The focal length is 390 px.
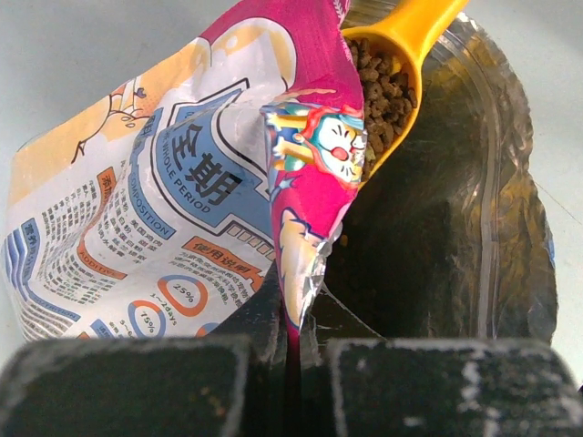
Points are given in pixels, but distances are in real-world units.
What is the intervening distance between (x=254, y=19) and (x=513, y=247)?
5.72 inches

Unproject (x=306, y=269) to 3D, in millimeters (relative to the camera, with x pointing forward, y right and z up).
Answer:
(94, 4, -12)

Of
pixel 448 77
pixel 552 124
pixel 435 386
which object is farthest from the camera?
pixel 552 124

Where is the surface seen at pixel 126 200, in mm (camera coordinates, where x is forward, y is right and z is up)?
(161, -67, 7)

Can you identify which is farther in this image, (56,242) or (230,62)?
(56,242)

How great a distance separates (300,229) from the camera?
96 millimetres

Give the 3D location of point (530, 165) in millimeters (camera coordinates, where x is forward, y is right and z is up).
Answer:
(356, 223, 50)

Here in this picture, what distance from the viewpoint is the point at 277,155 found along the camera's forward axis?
0.104m

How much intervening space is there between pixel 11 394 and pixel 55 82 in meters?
0.452

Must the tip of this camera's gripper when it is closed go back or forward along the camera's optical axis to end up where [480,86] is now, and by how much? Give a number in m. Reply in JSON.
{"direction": "forward", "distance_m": 0.030}

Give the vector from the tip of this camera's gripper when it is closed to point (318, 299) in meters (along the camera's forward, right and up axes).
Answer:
(-0.049, 0.005, -0.003)

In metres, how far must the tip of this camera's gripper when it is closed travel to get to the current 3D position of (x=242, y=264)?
0.022

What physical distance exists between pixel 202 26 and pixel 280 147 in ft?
1.123

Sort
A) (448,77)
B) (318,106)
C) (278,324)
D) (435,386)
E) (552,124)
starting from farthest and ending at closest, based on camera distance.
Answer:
1. (552,124)
2. (448,77)
3. (318,106)
4. (278,324)
5. (435,386)

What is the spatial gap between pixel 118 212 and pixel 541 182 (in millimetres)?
360

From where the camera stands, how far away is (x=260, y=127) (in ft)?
0.401

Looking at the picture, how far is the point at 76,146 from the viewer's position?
20.8cm

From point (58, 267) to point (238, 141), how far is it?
13.8 centimetres

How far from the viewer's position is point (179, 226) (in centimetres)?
15.3

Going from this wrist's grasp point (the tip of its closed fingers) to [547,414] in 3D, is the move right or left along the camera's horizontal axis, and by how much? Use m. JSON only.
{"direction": "right", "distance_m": 0.018}

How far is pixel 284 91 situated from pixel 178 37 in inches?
12.14

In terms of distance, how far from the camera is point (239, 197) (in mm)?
138

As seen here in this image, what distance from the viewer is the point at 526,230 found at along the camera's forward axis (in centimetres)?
16.6

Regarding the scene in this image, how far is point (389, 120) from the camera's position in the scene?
0.529ft

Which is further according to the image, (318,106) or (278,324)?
(318,106)

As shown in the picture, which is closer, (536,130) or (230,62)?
(230,62)

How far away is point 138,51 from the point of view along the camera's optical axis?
393mm
